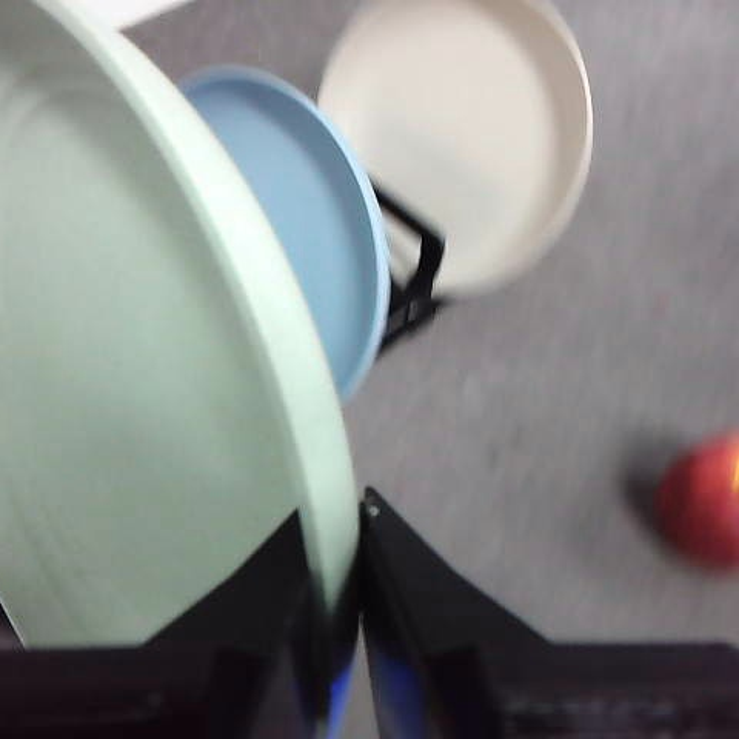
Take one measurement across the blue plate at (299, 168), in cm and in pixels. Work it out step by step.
True size ≈ 15.8 cm
Opposite edges: (241, 68), (380, 338)
Apparent size = √((380 − 241)² + (338 − 68)²) = 304 px
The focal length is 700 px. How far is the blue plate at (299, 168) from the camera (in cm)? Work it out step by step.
Distance = focal length × true size ÷ apparent size = 700 × 15.8 ÷ 304 = 36.4 cm
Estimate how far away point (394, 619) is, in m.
0.086
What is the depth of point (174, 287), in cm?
14.5
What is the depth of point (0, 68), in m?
0.155
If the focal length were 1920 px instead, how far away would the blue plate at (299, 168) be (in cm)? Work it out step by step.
Distance = focal length × true size ÷ apparent size = 1920 × 15.8 ÷ 304 = 99.8 cm
